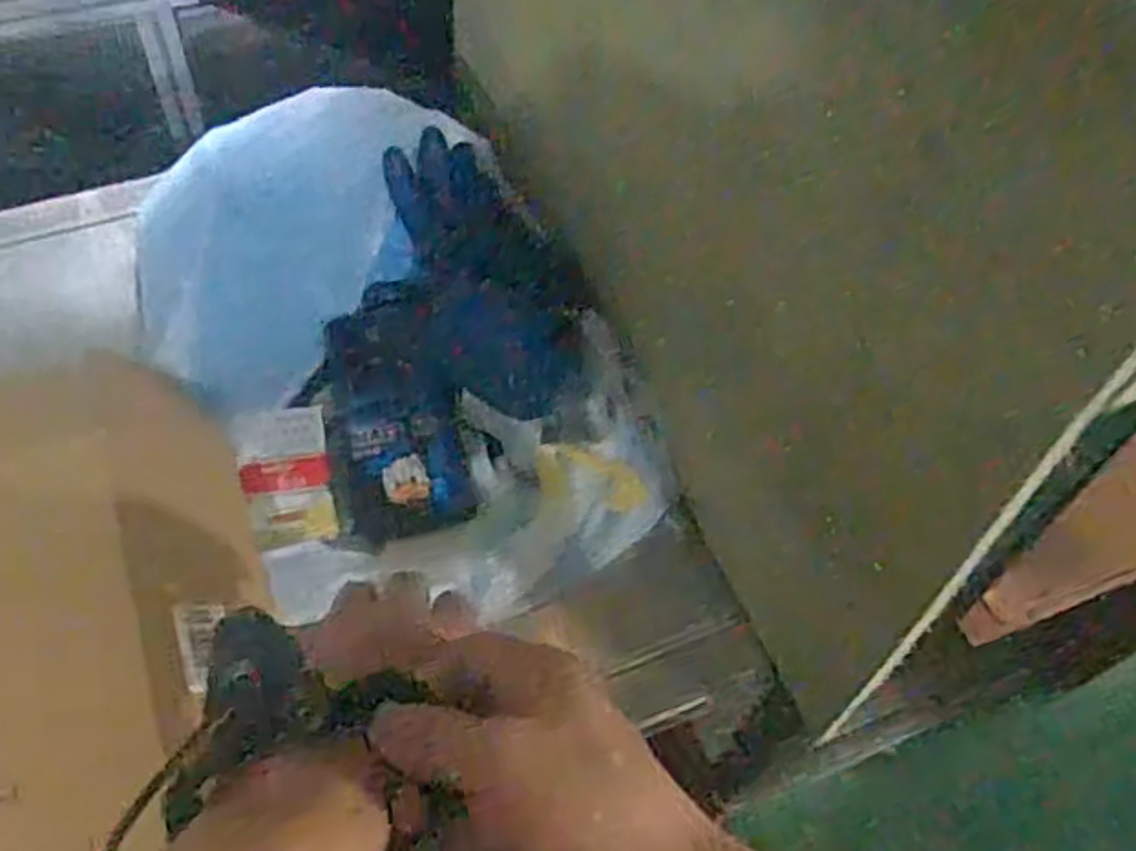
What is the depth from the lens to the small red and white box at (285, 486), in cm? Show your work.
Edge pixels: (274, 409), (295, 544)
True size across the view ≈ 8.6 cm
Size in the image = sqrt((295 - 274)^2 + (544 - 409)^2) = 137 px
Focal length ≈ 1050 px
Distance from the camera = focal length * true size / size in the image = 1050 * 8.6 / 137 = 65.9 cm
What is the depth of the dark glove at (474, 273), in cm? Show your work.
Edge pixels: (435, 127), (529, 419)
True size across the view ≈ 21.9 cm
Size in the image = sqrt((529 - 435)^2 + (419 - 127)^2) = 307 px
Distance from the camera = focal length * true size / size in the image = 1050 * 21.9 / 307 = 74.9 cm
